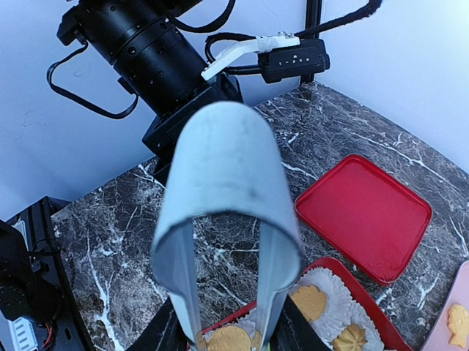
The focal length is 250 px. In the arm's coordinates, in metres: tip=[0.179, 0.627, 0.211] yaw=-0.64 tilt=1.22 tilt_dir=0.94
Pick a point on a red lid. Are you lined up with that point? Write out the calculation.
Red lid: pixel (367, 215)
Where the gripper would land, going straight down: (234, 343)
Error right in the image ≈ 0.203 m
Error up in the image ≈ 0.165 m
Image right, in the arm's axes = (cos(yaw), sin(yaw)) = (cos(-0.64), sin(-0.64)) = (0.802, -0.597)
Image up, in the arm's axes = (-sin(yaw), cos(yaw)) = (0.597, 0.802)
Move = error right × image right + error up × image up = 0.203 × (0.802, -0.597) + 0.165 × (0.597, 0.802) = (0.261, 0.011) m
New position = tip + move = (0.179, 0.627) + (0.261, 0.011) = (0.440, 0.638) m
Length of the move = √(0.261² + 0.011²) = 0.261 m
Lined up (within 0.02 m)? 0.261 ≥ 0.02, so no
